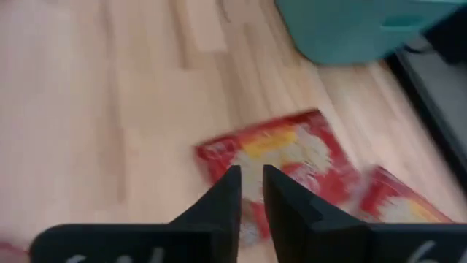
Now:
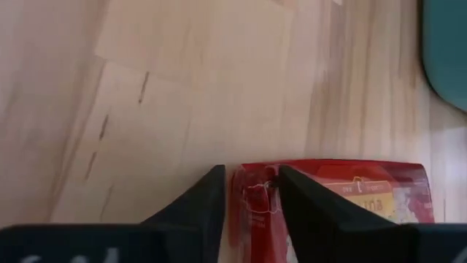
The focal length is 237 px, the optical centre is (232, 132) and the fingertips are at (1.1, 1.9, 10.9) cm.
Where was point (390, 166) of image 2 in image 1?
[292, 118]
